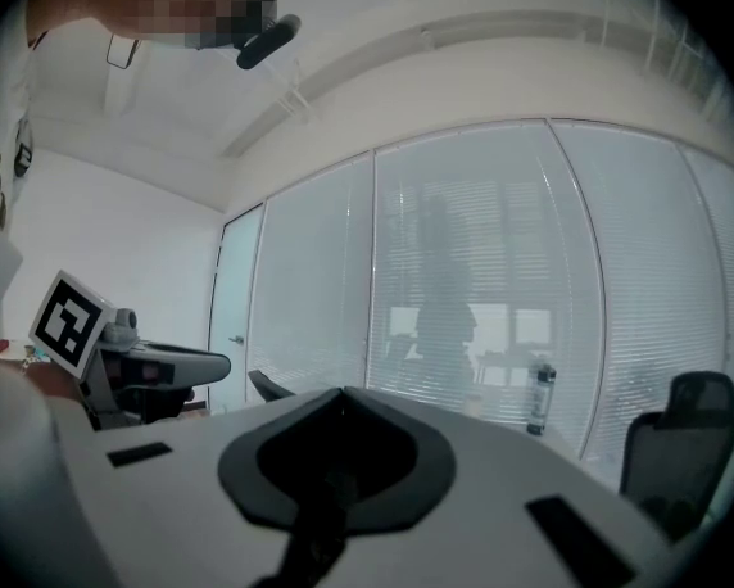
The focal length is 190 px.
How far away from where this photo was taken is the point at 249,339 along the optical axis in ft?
4.716

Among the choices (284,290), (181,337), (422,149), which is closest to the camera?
(422,149)

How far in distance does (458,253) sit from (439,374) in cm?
52.6

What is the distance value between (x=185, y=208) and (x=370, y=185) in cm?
225.9

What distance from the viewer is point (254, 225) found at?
166.5 cm

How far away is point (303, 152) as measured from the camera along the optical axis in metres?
1.454

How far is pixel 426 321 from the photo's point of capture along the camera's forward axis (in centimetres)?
82.7

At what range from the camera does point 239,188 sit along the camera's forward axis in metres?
1.996

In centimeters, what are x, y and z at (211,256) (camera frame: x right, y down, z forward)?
(-192.1, -47.3, 196.2)

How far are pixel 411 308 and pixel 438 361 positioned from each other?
0.844 ft

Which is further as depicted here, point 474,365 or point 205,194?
point 205,194

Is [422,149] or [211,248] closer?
[422,149]

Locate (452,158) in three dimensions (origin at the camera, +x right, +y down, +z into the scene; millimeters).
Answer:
(464, -720, 874)

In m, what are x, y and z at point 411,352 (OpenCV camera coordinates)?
(0.198, 0.259, 0.835)

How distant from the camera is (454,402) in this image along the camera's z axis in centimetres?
71.1

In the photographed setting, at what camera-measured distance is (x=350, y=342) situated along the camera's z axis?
3.230 feet

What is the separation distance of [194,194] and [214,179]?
0.383 metres

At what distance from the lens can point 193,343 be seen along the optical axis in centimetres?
174.3

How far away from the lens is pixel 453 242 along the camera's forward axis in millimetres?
824

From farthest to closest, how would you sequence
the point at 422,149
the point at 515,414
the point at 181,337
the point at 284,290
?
the point at 181,337 > the point at 284,290 > the point at 422,149 > the point at 515,414

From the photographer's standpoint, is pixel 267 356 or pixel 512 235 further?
pixel 267 356

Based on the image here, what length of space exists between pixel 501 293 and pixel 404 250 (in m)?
0.468

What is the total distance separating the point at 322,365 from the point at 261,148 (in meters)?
2.691
